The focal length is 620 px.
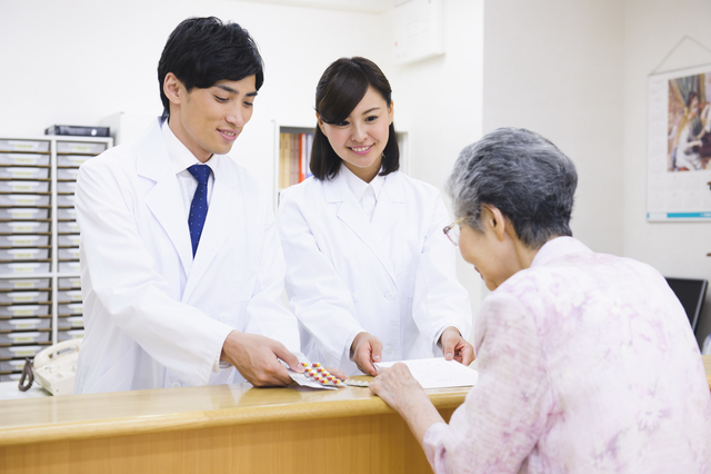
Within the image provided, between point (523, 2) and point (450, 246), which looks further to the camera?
point (523, 2)

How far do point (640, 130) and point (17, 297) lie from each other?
157 inches

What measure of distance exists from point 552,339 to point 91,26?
13.3ft

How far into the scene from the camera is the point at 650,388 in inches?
33.4

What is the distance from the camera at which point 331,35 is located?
4621 millimetres

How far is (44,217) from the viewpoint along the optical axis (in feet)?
11.6

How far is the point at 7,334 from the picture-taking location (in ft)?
11.6

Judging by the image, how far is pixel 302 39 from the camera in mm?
4543

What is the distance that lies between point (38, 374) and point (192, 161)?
1.20 metres

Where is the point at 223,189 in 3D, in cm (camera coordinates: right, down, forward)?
(-35, -13, 163)

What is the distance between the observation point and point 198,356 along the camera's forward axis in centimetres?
129

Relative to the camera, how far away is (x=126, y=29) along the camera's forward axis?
411 cm

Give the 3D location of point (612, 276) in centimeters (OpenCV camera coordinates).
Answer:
(38, 6, 90)

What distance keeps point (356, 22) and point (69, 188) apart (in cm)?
240

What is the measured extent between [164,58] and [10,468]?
3.28 ft

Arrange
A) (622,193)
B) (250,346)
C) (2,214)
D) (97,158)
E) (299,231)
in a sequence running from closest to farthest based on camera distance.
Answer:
(250,346) < (97,158) < (299,231) < (2,214) < (622,193)

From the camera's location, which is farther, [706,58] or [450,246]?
[706,58]

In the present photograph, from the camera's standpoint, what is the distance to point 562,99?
3916mm

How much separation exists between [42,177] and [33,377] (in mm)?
1613

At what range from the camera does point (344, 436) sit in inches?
47.2

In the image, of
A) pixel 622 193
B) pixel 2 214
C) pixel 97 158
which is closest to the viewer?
pixel 97 158

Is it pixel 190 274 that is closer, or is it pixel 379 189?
pixel 190 274

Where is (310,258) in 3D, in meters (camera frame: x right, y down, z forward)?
(-0.14, 0.07, 1.86)
